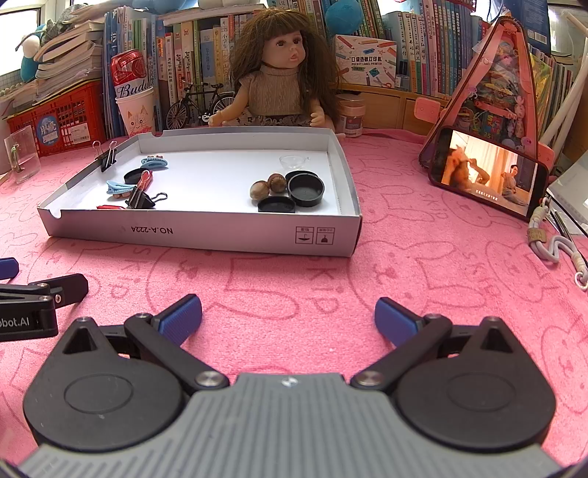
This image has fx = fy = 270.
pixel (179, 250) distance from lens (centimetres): 20
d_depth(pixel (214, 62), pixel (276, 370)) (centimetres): 33
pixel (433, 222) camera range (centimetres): 24
